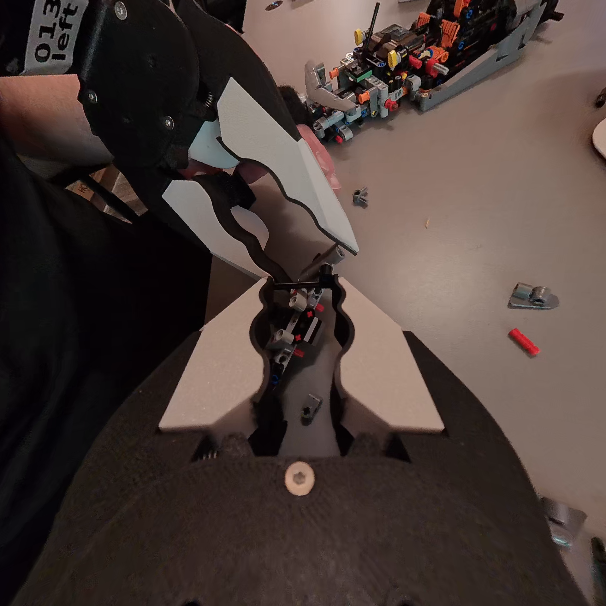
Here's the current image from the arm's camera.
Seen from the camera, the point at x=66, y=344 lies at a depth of 144 mm.
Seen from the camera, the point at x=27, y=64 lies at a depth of 100 mm.
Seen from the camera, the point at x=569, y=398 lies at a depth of 127 mm.
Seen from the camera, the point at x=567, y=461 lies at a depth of 118 mm.
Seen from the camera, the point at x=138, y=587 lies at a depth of 37 mm.
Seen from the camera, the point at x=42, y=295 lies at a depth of 141 mm.
